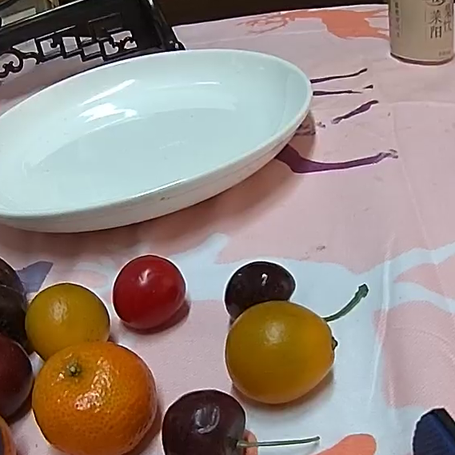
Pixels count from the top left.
- Would shoving the white oval plate at pixel (141, 137) rightward bring it closer to the middle of the picture?
- Yes
- If I pad the canvas so the white oval plate at pixel (141, 137) ends up centred, which side needs the extra padding, left or right?
- Left
